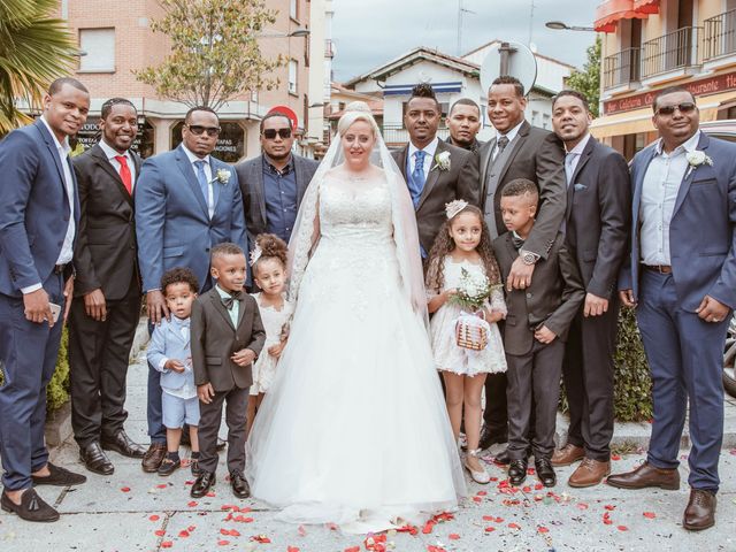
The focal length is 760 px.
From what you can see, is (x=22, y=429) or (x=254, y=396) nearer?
(x=22, y=429)

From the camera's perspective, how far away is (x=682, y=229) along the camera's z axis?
4641 mm

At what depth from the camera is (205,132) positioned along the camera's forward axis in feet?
18.1

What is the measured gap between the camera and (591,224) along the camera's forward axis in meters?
5.11

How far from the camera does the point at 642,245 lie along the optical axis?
4.95 metres

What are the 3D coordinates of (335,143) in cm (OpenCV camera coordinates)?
(-24, -96, 551)

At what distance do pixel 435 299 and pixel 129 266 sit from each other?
2184mm

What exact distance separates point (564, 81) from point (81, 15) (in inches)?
1613

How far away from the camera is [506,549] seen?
4199mm

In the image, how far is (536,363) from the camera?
206 inches

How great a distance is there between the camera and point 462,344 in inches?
197

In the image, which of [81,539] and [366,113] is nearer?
[81,539]

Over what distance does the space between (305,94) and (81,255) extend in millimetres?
33428

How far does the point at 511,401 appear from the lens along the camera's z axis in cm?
527

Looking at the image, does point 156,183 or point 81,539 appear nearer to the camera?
point 81,539

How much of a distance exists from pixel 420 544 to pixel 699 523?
1.66 meters

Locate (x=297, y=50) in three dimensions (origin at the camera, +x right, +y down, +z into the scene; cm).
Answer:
(-324, -1036, 3484)

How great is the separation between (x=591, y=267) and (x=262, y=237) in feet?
7.37

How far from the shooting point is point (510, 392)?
5.28 metres

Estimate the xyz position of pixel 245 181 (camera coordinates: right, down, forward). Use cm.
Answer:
(-94, -73, 582)

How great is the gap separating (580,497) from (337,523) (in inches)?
65.1
